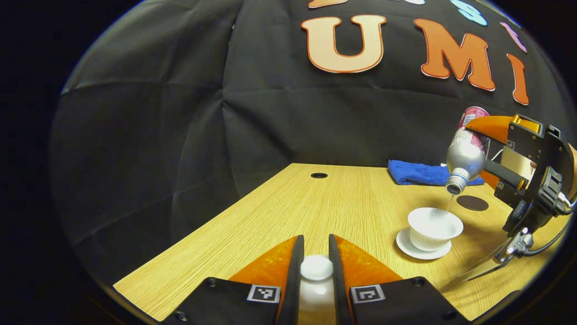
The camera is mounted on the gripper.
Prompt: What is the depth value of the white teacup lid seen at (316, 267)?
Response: 9.2 cm from the camera.

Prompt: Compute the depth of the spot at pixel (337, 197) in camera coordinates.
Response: About 40.8 cm.

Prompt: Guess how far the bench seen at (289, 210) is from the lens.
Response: The camera is 36.2 cm from the bench seen at (289, 210).

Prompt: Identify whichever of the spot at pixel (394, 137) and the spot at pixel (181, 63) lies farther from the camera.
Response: It's the spot at pixel (394, 137).

